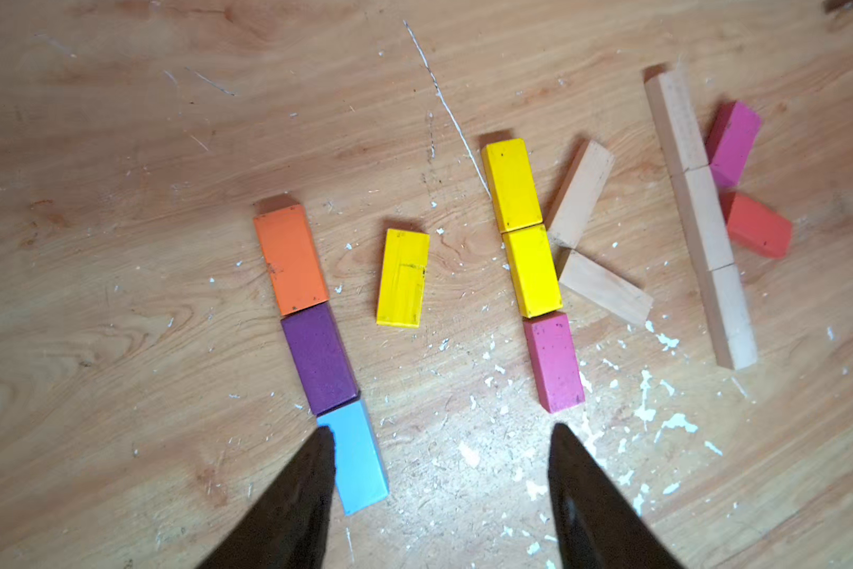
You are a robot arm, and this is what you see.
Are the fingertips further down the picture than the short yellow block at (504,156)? Yes.
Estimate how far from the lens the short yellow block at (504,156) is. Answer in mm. 252 mm.
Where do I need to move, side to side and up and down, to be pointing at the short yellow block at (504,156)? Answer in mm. 44 mm to the right, 25 mm up.
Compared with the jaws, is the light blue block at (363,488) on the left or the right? Left.
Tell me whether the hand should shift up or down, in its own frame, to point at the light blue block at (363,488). Down.
